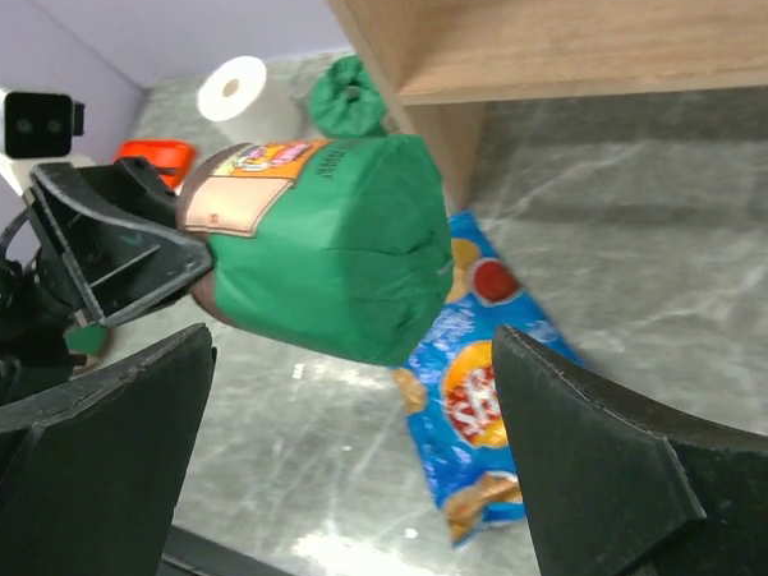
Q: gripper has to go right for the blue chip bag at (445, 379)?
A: yes
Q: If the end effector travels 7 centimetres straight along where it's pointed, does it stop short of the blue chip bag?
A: yes
